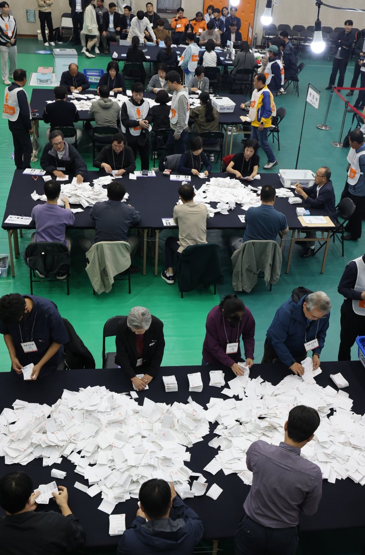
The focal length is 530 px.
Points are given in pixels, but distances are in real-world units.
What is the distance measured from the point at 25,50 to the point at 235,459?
13.9 meters

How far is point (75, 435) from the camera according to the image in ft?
11.1

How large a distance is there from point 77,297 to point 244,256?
1926 mm

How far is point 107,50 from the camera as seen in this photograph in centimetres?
1456

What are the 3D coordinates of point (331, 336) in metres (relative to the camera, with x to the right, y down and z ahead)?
(1.59, 0.63, 5.66)

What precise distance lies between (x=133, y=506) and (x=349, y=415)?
1.63m

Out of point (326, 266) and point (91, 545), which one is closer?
point (91, 545)

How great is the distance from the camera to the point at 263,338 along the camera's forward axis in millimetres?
5559

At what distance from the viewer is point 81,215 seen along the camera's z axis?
19.8 feet

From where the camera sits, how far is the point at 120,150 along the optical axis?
682 cm

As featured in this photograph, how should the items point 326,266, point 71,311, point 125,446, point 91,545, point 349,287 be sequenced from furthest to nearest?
1. point 326,266
2. point 71,311
3. point 349,287
4. point 125,446
5. point 91,545

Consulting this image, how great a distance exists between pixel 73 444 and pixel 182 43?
13281 mm

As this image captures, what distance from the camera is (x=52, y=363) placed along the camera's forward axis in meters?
3.92

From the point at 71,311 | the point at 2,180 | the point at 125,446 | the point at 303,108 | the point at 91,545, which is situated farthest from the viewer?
the point at 303,108

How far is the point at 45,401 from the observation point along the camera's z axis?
3637mm

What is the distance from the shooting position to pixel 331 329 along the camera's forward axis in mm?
5754

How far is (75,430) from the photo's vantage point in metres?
3.42

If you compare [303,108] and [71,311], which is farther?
[303,108]

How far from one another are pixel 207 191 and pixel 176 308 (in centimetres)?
167

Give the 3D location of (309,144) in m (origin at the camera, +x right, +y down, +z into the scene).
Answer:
(2.44, -2.55, 10.18)

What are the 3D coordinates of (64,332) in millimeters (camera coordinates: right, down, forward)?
(-859, 397, 3855)

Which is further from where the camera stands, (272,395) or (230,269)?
(230,269)

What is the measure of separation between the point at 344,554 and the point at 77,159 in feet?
17.0
